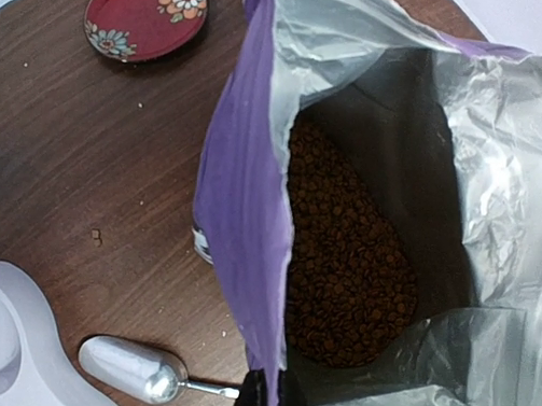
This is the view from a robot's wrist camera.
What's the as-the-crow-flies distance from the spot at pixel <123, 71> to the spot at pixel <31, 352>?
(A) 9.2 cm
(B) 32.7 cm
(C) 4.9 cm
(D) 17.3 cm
B
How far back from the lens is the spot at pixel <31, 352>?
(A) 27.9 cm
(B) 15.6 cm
A
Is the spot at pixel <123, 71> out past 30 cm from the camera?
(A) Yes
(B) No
A
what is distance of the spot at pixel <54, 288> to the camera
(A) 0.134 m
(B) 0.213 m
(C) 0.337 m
C
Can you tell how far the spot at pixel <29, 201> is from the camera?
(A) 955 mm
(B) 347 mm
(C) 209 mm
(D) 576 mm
B
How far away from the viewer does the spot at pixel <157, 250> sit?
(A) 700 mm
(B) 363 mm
B
